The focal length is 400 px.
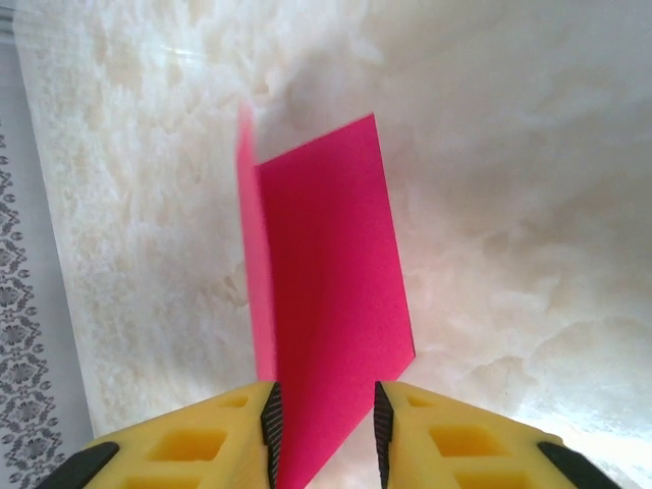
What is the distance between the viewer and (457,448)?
7.2cm

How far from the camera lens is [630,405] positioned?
107 mm

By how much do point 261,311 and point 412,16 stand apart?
0.530 feet

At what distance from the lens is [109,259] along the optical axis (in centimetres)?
42.3

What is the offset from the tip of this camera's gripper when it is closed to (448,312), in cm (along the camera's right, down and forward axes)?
(4.3, -1.3, 5.0)

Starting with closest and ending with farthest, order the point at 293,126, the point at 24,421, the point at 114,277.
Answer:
the point at 293,126, the point at 114,277, the point at 24,421

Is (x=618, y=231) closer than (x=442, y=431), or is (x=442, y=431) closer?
(x=442, y=431)

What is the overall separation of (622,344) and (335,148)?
0.118 meters

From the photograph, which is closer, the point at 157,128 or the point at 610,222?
the point at 610,222

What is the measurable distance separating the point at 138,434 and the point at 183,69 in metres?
0.242

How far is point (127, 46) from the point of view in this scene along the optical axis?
1.013 ft

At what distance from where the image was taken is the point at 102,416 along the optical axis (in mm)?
560

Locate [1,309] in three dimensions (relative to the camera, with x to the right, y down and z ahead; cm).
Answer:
(-48.5, 9.0, 59.2)

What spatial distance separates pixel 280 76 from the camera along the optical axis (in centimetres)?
18.8

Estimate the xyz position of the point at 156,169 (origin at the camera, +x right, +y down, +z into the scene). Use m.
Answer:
(-0.129, -0.060, 0.303)

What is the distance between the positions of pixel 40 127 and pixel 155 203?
401 mm

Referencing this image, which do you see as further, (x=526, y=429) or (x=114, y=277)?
(x=114, y=277)

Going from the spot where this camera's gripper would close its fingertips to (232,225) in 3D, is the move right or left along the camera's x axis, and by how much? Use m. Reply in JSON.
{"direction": "left", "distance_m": 0.056}

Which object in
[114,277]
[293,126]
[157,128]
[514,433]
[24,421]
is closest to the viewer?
[514,433]

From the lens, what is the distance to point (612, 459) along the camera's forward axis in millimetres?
112

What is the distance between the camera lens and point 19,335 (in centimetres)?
60.3

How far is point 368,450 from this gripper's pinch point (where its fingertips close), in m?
0.109

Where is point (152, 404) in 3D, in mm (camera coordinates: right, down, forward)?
(-171, 154, 392)

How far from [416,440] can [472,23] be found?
0.120 metres

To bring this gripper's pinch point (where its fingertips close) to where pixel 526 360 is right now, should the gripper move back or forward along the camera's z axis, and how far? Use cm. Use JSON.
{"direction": "forward", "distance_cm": 3.2}

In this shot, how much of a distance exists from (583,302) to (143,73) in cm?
31.5

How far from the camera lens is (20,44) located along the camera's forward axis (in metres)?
0.577
